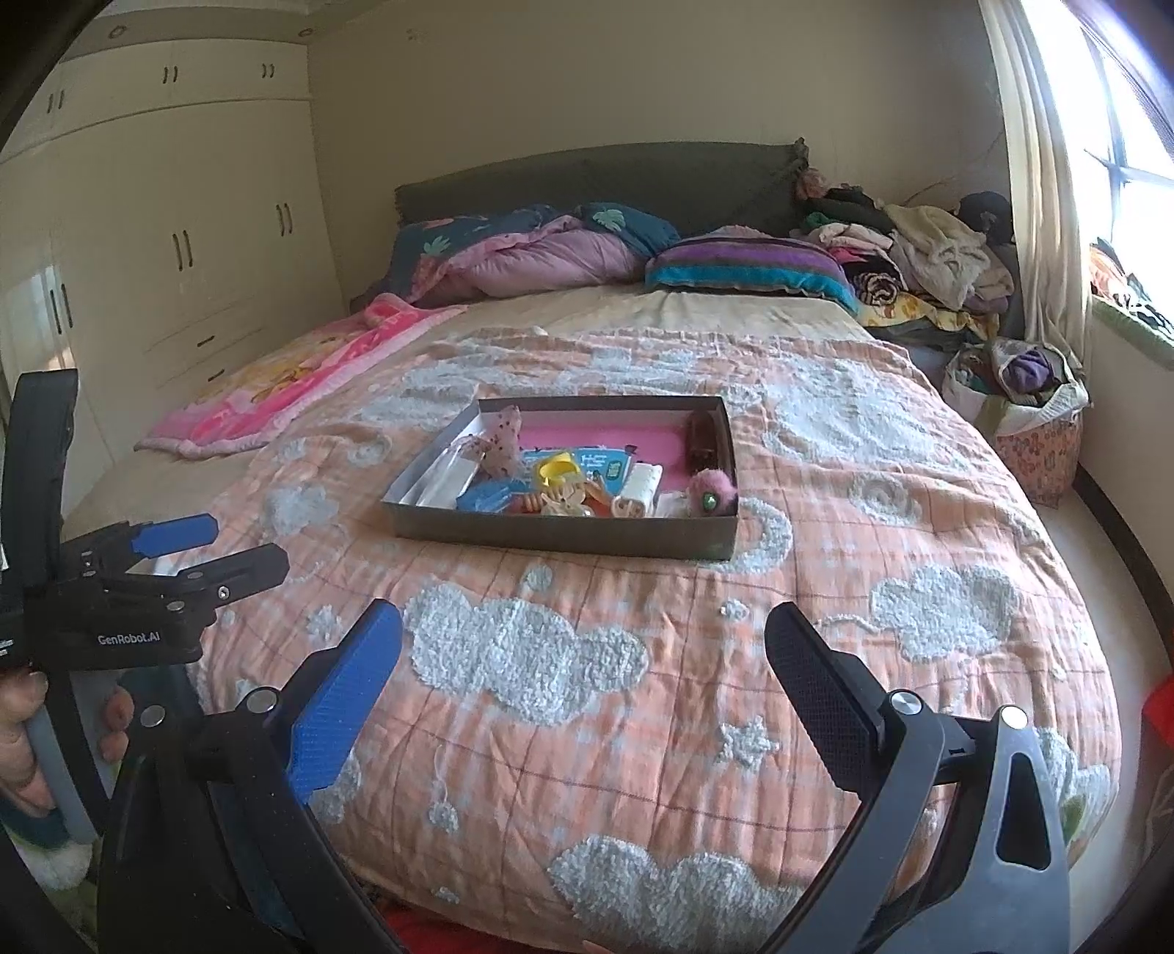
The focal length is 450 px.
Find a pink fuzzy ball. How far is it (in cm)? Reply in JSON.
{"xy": [711, 488], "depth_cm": 32.6}
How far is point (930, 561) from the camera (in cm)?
28.3
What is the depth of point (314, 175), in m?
2.08
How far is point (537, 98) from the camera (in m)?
1.74
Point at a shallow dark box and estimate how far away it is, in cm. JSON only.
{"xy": [670, 538], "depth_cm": 32.3}
